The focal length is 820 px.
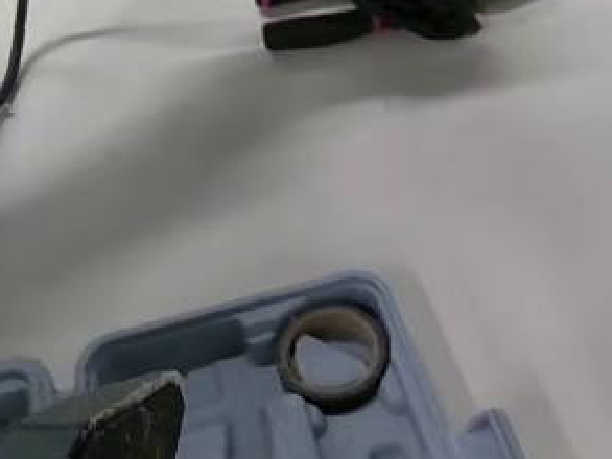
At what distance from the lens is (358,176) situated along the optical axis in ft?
1.259

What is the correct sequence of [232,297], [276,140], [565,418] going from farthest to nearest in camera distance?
[276,140], [232,297], [565,418]

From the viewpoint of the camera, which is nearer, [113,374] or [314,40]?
[113,374]

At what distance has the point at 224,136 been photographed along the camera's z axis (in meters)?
0.411

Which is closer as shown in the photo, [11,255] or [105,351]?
[105,351]

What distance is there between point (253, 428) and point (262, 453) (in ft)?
0.036

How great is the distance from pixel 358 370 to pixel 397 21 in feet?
0.713

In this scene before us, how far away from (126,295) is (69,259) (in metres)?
0.036

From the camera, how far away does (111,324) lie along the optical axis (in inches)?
13.41

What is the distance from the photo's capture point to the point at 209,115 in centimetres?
42.3

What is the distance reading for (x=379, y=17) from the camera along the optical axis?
17.64 inches

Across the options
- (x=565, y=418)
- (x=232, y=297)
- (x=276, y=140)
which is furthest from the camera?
(x=276, y=140)

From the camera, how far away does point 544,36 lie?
1.453 ft

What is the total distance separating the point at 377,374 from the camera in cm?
29.4

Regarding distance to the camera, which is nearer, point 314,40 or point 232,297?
point 232,297

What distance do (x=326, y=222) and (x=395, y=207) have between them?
32 millimetres

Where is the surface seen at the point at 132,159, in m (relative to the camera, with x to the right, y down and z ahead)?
(-0.082, -0.032, 0.407)

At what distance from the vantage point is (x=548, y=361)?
12.07 inches

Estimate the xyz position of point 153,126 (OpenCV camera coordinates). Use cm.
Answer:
(-7.4, -4.9, 42.1)

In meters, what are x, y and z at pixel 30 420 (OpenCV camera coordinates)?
(-0.026, 0.018, 0.077)

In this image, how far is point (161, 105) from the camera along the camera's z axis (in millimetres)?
431

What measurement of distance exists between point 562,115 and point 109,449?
0.363m

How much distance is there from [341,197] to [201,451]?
13.9 centimetres
